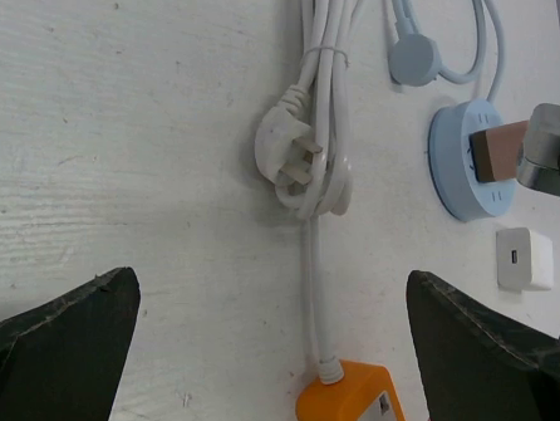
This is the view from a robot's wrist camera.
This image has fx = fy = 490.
(1) To centre the round blue socket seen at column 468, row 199 in a zoomed-in view, which direction should the view window pan, right or left?
A: right B: left
Solution: A: right
(2) As the camera sees it, are both 'the gripper isn't left of the round blue socket' and 'the round blue socket isn't right of the gripper' true?
A: yes B: no
Solution: B: no
